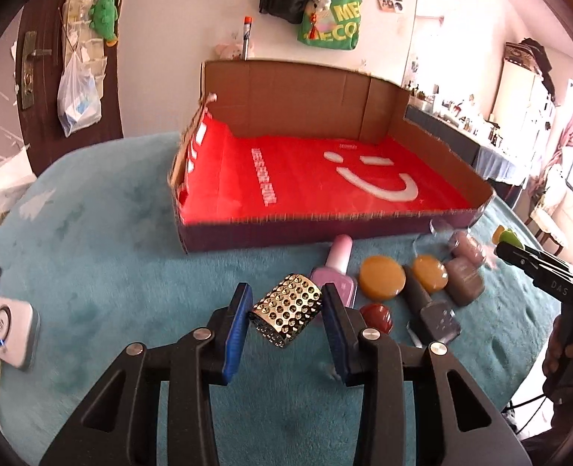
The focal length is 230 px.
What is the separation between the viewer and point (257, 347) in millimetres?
126

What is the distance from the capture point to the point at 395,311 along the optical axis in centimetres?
15.4

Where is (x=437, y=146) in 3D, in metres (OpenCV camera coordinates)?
(0.238, -0.135, 0.289)

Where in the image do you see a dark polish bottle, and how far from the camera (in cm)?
(433, 314), 13.2 cm

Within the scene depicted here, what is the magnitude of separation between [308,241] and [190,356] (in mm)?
142

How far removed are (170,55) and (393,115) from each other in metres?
1.13

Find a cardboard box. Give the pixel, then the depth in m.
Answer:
[324, 232], 0.180 m

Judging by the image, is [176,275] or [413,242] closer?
[176,275]

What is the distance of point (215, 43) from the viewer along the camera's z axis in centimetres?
83.3

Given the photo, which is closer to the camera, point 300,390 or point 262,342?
point 300,390

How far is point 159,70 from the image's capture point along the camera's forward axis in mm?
844

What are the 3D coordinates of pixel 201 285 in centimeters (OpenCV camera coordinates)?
(-6.0, 3.7, 15.3)

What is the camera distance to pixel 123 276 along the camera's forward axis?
0.474 feet

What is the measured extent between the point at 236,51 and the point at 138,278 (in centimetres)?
114.0

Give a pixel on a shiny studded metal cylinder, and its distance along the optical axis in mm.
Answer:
(287, 316), 102 mm

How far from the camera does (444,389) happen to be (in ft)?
0.14

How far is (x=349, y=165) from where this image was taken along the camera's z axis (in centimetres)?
32.4

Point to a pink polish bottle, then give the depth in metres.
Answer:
(337, 265), 0.162 metres

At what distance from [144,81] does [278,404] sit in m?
1.39

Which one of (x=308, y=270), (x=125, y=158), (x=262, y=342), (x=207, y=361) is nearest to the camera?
(x=207, y=361)

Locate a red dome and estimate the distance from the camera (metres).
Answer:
(379, 316), 0.129 metres

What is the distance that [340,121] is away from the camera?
0.37 m
